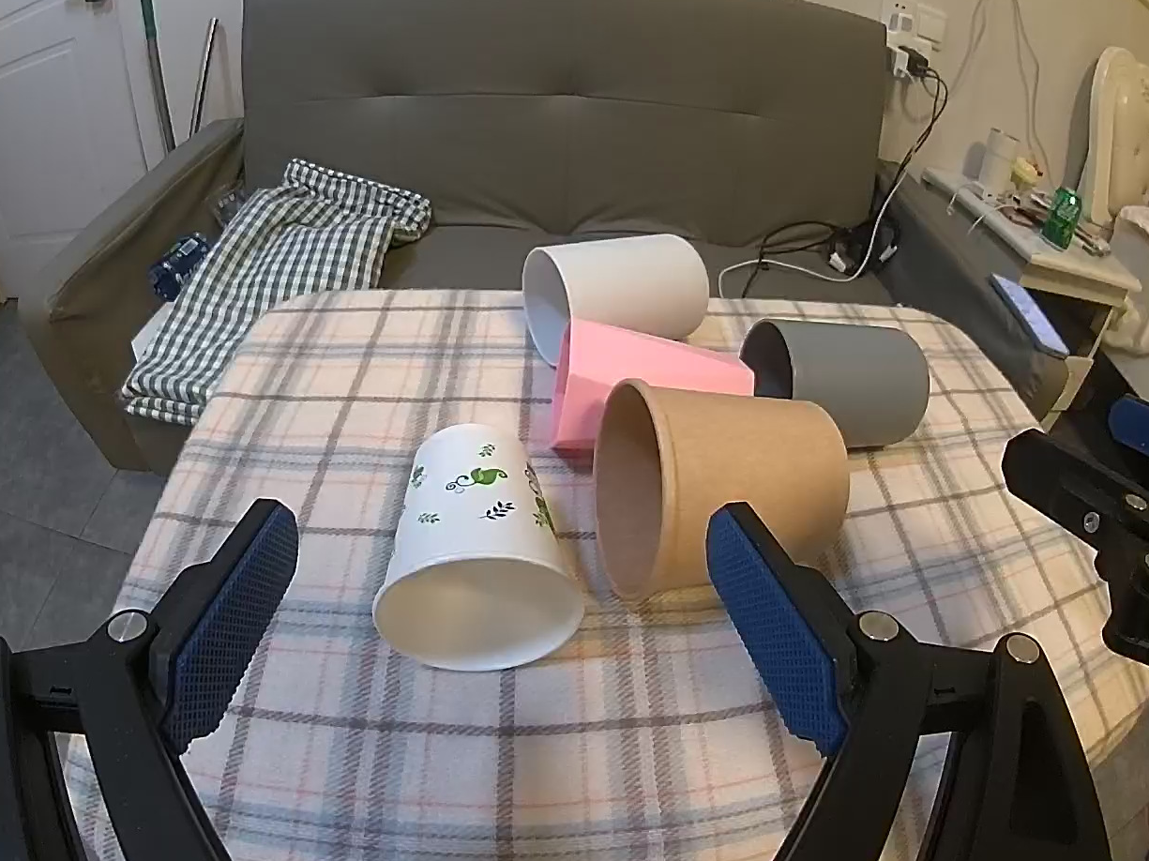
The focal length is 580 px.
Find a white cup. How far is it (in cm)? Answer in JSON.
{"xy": [643, 282], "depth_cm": 32.1}
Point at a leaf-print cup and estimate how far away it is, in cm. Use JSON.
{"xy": [482, 592], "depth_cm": 20.7}
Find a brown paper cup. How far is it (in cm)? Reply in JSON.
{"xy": [674, 456], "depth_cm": 18.1}
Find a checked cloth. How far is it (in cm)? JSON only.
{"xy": [321, 232], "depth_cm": 78.9}
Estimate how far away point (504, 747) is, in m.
0.171
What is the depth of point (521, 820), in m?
0.148
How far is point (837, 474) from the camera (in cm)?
19.4
